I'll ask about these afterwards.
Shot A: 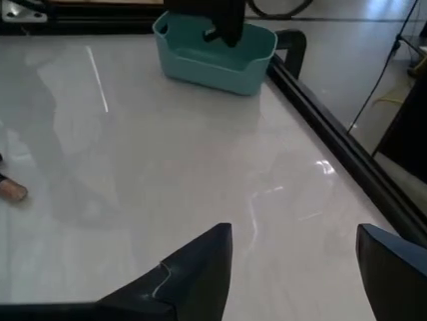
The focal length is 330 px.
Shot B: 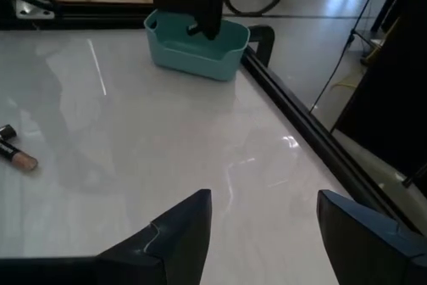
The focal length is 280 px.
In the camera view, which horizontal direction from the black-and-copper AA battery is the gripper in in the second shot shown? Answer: Right.
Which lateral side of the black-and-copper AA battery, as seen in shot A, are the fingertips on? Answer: Right.
